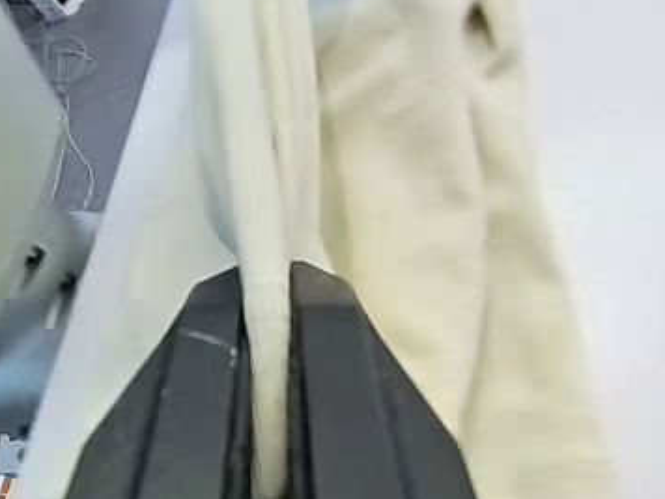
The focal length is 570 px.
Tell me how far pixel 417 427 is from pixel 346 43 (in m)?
0.20

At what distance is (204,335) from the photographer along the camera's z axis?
2.70 inches

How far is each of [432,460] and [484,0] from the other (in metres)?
0.21

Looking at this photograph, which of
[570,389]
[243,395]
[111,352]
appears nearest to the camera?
[243,395]

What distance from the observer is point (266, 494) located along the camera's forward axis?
7.0 centimetres

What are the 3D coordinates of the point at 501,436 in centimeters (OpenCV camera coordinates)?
(4.1, 4.6, 14.6)

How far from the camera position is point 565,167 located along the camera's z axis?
18.7 cm

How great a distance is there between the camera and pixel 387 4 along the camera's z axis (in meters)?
0.23

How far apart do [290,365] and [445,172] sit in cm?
13.3

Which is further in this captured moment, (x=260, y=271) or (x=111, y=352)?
(x=111, y=352)

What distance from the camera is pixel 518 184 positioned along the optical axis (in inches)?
7.21

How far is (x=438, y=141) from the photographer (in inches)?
7.71

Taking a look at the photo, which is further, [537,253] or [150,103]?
[150,103]

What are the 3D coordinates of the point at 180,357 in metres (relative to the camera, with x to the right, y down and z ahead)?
(-0.018, 0.013, 0.066)

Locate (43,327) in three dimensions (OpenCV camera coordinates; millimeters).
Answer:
(-123, 33, 231)

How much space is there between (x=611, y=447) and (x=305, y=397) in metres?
0.10

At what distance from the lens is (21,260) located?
0.20 meters

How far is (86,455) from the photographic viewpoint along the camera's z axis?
5.8 cm

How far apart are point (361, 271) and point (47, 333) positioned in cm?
14.3

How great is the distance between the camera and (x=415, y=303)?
0.551 ft

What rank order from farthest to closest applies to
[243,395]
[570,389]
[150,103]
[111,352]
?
[150,103]
[111,352]
[570,389]
[243,395]

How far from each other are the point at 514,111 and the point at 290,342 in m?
0.16

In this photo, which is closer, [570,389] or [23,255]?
[570,389]
